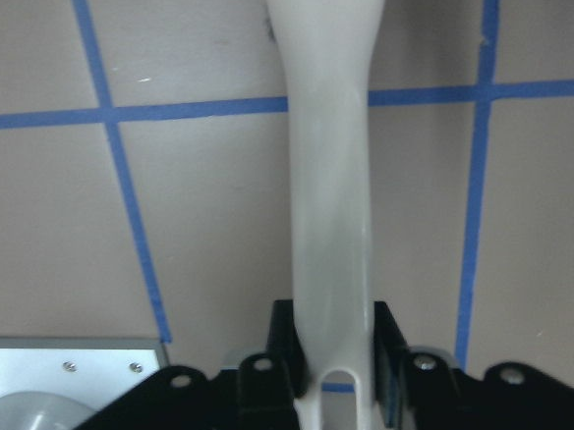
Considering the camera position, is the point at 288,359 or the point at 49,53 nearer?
the point at 288,359

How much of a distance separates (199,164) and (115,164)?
0.06m

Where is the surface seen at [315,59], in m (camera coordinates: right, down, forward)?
(0.008, -0.047, 0.138)

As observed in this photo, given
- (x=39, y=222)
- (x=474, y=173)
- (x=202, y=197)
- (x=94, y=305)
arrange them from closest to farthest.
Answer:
1. (x=474, y=173)
2. (x=202, y=197)
3. (x=39, y=222)
4. (x=94, y=305)

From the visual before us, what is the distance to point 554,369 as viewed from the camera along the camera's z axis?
35.6cm

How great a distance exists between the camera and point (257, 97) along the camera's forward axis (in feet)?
0.96

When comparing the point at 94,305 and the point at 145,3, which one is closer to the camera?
the point at 145,3

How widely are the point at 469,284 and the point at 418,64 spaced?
0.16 metres

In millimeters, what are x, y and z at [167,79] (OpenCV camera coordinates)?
(-76, -86, 293)

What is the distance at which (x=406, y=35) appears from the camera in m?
0.27

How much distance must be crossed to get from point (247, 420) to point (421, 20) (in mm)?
246

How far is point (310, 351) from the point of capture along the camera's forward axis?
139 mm

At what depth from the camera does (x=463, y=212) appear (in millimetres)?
309

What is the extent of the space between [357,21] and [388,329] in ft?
0.30

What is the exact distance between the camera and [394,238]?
32.3cm

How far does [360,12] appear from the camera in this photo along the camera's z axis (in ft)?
0.45

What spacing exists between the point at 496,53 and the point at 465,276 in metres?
0.15

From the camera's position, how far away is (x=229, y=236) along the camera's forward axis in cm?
33.7

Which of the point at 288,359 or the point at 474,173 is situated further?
the point at 474,173

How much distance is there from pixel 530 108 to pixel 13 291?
408 mm

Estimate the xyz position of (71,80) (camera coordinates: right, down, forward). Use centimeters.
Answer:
(-13.9, -8.7, 30.1)

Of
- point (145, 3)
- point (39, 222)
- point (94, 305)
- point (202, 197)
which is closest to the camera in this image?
point (145, 3)

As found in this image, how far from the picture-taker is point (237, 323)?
0.37m
